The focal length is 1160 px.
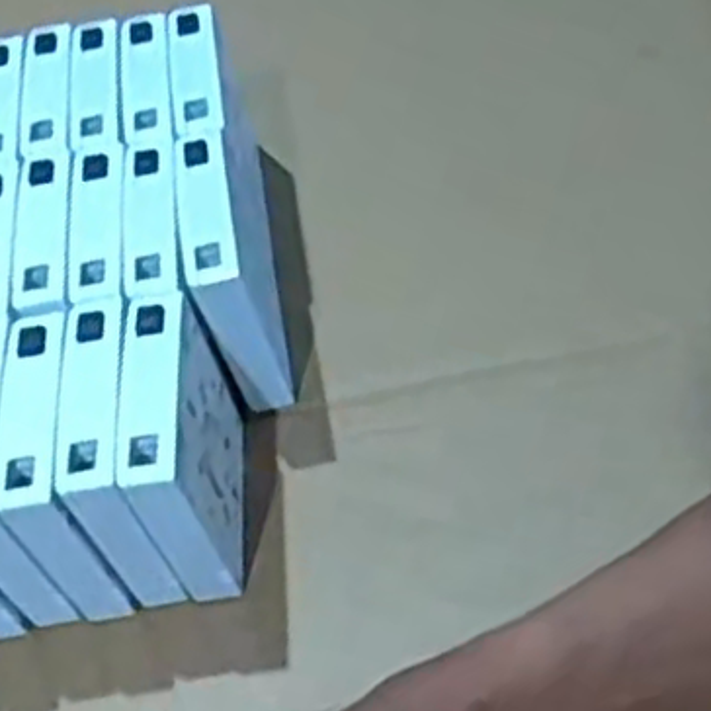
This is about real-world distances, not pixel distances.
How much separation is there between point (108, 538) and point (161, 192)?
0.14 m

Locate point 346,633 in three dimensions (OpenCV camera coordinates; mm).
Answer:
(-3, 107, 443)

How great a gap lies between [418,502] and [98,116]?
8.49 inches

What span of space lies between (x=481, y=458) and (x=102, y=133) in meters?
0.21

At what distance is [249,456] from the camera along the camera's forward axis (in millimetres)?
494

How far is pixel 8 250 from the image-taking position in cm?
47.7

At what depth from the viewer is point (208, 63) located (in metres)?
0.53

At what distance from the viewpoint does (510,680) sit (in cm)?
34.5

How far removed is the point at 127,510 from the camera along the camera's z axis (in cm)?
41.0

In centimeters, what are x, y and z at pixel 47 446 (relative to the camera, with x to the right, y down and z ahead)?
(-10.4, 3.2, 41.3)

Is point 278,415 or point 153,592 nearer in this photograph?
point 153,592

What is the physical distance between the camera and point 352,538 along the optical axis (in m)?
0.46

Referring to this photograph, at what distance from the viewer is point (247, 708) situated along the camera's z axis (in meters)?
0.43

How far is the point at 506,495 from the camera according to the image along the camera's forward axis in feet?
1.53

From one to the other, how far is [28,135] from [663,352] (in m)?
0.29

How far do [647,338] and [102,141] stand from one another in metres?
0.25

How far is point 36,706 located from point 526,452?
21.3 cm

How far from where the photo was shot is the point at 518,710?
34.4 cm

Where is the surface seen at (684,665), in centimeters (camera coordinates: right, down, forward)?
(10.3, 9.7, 35.1)
